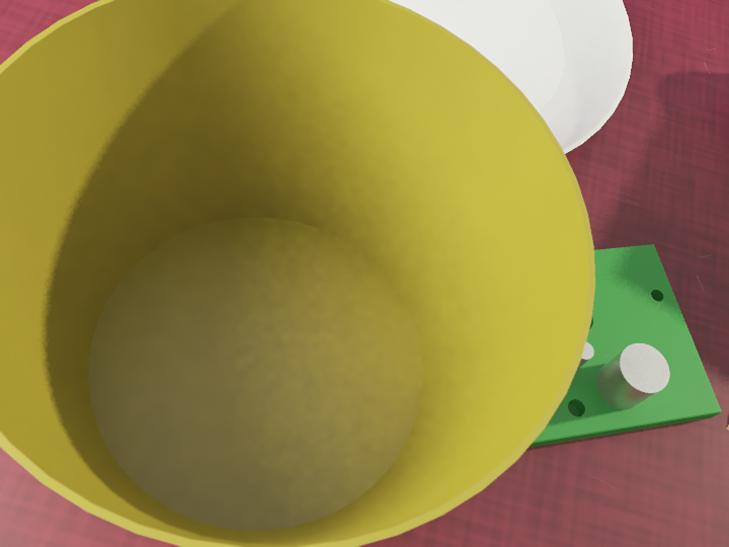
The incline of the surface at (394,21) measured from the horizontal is 81 degrees.
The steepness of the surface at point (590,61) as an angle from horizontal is 25 degrees.
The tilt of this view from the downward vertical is 29 degrees.
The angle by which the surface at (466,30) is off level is 0 degrees.
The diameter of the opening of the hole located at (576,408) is 0.8 cm.
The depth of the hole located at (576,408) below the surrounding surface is 0.7 cm.
